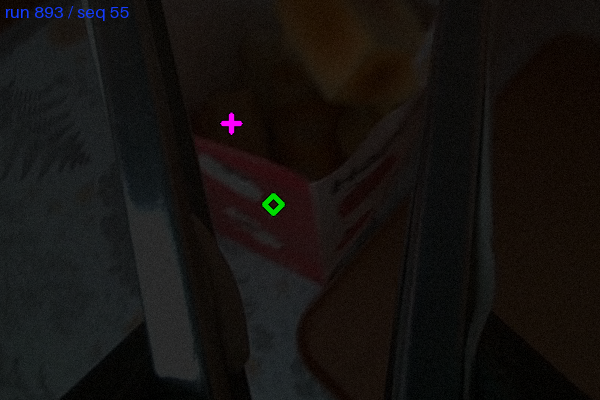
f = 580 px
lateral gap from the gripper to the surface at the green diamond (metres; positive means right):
-0.02
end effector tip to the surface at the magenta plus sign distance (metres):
0.27
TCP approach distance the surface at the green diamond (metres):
0.17
